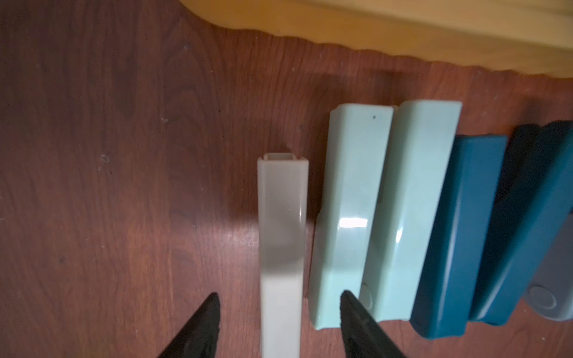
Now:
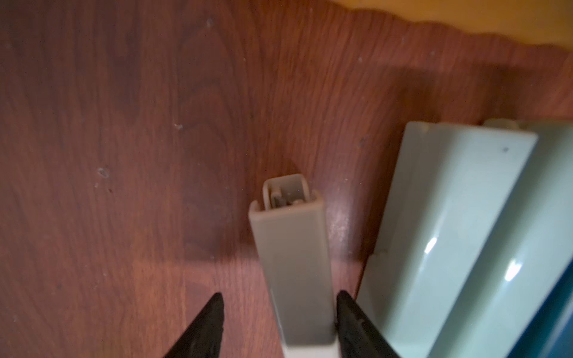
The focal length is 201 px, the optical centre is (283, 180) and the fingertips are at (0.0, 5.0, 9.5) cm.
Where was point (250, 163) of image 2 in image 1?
[220, 146]
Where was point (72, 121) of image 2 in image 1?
[83, 119]
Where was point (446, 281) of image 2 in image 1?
[360, 217]
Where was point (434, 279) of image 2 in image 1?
[352, 216]
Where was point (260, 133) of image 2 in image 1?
[226, 123]
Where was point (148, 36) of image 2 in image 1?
[142, 57]
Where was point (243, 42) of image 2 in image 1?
[211, 59]
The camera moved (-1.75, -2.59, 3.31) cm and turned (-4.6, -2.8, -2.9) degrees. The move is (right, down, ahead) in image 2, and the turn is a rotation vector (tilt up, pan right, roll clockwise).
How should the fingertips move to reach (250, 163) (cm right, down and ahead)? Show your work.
Same point in image 1: (220, 146)
Lens distortion: small
Corrected for the turn = (220, 146) rotated by (4.6, 2.8, 2.9) degrees = (232, 127)
Disparity in y = 127 - 163 = -36 px
Pixels from centre = 127 - 180 = -53 px
Depth = (focal length * move down - pixels from centre * move ahead) / disparity = (201 * (-2.59) - (-53) * 3.31) / (-36) = (-520.59 - (-175.43)) / (-36) = -345.16 / (-36) = 9.6 cm
Right of the camera = (x - centre x) * depth / focal length = (250 - 283) * 9.6 / 201 = -1.6 cm
Down from the camera = (y - centre y) * depth / focal length = (163 - 180) * 9.6 / 201 = -0.8 cm
From the fingertips = (right, down, depth) - fingertips = (-1.6, -0.8, 9.6) - (0.0, 5.0, 9.5) = (-1.6, -5.8, 0.1) cm
Between the fingers? no
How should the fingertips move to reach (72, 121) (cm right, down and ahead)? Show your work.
Same point in image 1: (83, 119)
Lens distortion: small
Corrected for the turn = (83, 119) rotated by (4.6, 2.8, 2.9) degrees = (100, 94)
Disparity in x = 100 - 72 = 28 px
Pixels from centre = 100 - 283 = -183 px
Depth = (focal length * move right - pixels from centre * move ahead) / disparity = (201 * (-1.75) - (-183) * 3.31) / 28 = (-351.75 - (-605.73)) / 28 = 253.98 / 28 = 9.1 cm
Right of the camera: about -9.5 cm
Down from the camera: about -2.5 cm
From the fingertips = (right, down, depth) - fingertips = (-9.5, -2.5, 9.1) - (0.0, 5.0, 9.5) = (-9.5, -7.5, -0.4) cm
Between the fingers? no
